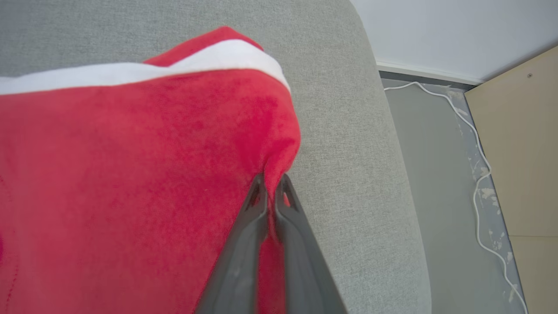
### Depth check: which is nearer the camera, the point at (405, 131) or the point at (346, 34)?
the point at (346, 34)

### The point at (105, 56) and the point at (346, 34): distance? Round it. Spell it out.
twenty-seven centimetres

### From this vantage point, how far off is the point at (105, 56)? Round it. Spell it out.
seventeen centimetres

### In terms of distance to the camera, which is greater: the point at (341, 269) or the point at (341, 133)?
the point at (341, 133)

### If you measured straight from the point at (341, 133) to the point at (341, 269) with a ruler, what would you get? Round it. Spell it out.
thirteen centimetres

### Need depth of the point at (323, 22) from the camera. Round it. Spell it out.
twenty-seven centimetres

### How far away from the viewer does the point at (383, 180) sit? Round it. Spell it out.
twenty-three centimetres

